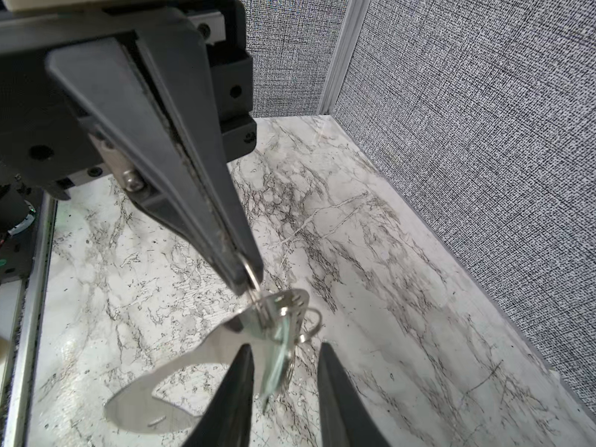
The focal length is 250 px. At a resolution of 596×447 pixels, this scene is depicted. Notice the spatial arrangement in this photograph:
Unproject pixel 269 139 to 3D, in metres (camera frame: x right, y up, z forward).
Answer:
(-0.079, 0.213, 0.665)

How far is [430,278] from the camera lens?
51.1 cm

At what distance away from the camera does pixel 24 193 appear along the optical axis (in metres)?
0.382

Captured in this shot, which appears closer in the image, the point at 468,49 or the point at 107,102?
the point at 107,102

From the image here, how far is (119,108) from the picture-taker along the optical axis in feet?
0.221

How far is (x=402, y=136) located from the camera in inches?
25.98

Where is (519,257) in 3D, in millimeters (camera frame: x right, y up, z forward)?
(420, -60, 497)

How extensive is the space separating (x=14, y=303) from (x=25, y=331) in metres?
0.045

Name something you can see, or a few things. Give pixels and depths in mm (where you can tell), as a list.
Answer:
- keyring (207, 349)
- table (365, 270): 483 mm
- teal-tag key (277, 361)

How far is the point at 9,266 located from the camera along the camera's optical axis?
0.329 meters

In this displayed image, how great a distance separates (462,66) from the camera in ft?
1.682

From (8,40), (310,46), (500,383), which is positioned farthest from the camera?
(310,46)

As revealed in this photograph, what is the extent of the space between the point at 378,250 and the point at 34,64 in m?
0.520

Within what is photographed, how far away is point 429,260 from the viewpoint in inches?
21.17

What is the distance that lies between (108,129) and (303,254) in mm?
416

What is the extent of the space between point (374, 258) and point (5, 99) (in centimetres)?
50.5

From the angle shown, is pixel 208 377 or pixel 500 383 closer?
pixel 208 377

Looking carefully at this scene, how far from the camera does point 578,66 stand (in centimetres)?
38.4
